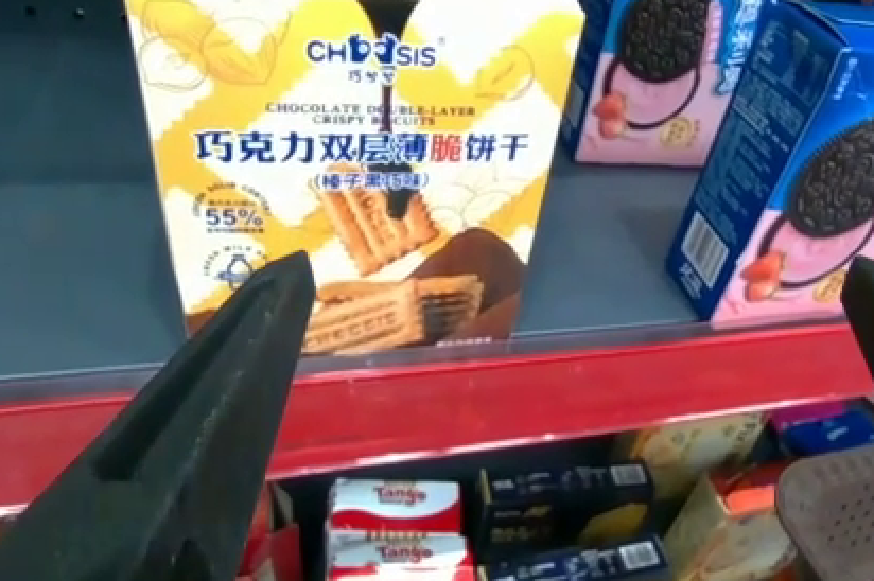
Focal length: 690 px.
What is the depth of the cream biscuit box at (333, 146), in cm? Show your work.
True size: about 11.6 cm
Endpoints: (150, 129), (549, 166)
Size in pixels = sqrt((549 - 150)^2 + (166 - 129)^2) = 401 px
Depth = focal length * true size / size in pixels = 690 * 11.6 / 401 = 20.0 cm
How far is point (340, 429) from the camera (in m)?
0.269
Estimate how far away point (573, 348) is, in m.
0.298
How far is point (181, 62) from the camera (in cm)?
17.3
